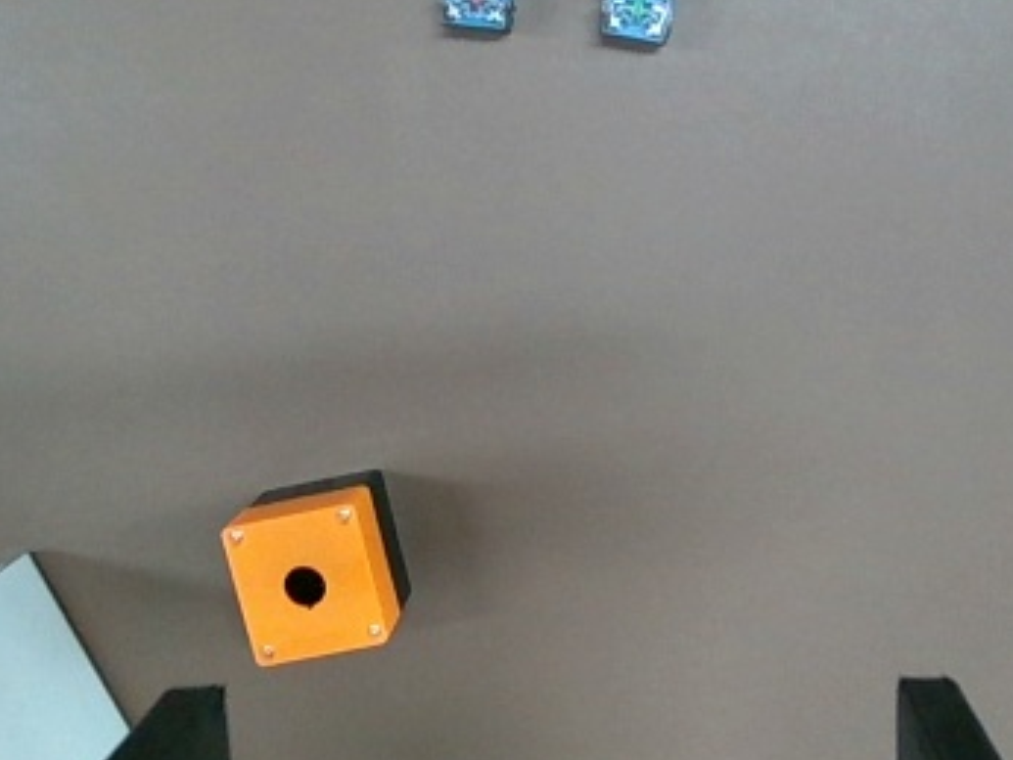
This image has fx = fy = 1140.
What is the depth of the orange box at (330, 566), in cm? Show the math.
True span ≈ 8.6 cm
Edges: (235, 586), (399, 552)
Apparent span = sqrt((399 - 235)^2 + (586 - 552)^2) = 167 px
Depth = focal length * true span / apparent span = 1140 * 8.6 / 167 = 58.7 cm
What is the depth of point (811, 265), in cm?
62.5
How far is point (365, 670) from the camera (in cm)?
66.0
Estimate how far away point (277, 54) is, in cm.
61.0
